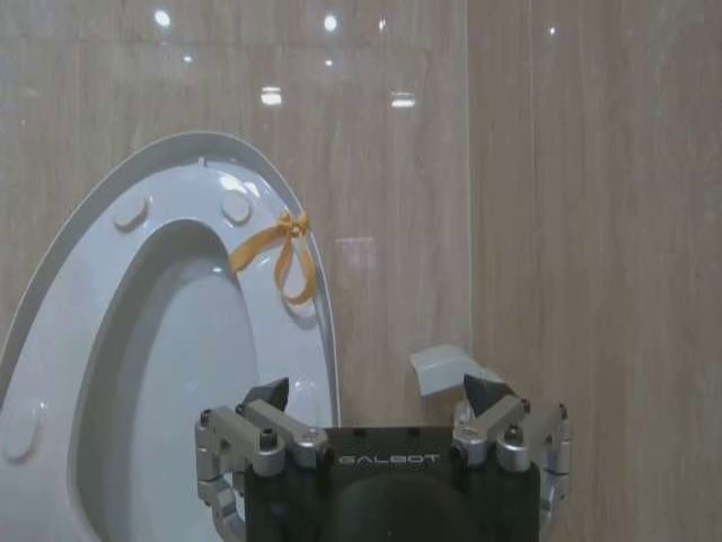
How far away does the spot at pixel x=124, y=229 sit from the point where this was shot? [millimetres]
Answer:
447mm
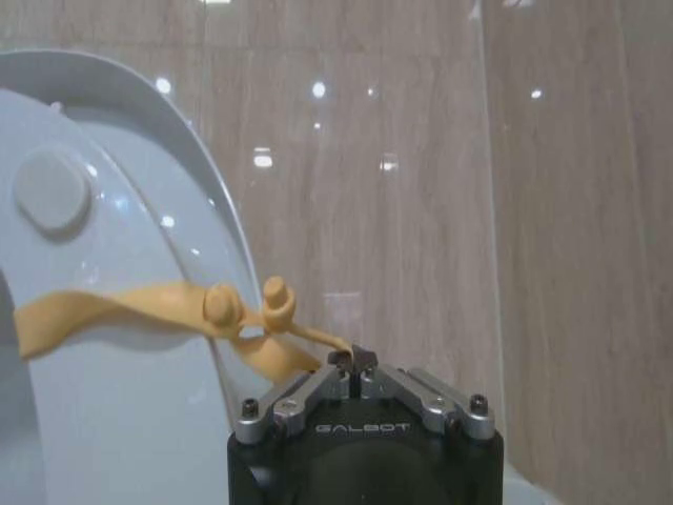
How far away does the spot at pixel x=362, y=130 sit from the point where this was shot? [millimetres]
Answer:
628mm
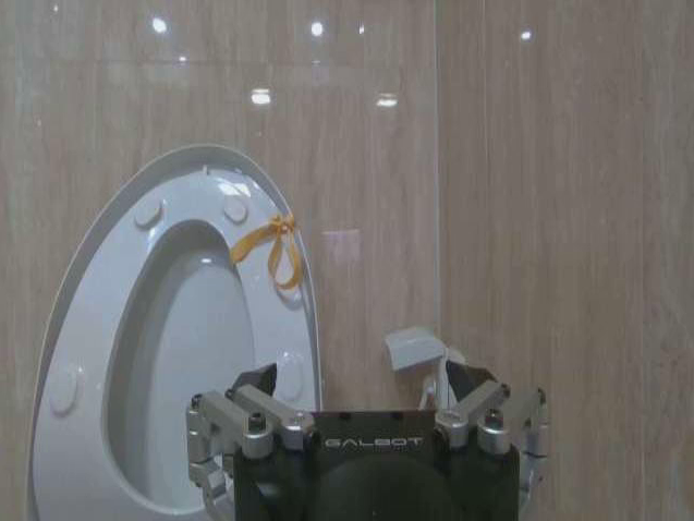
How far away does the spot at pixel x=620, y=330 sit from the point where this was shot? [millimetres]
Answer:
322mm
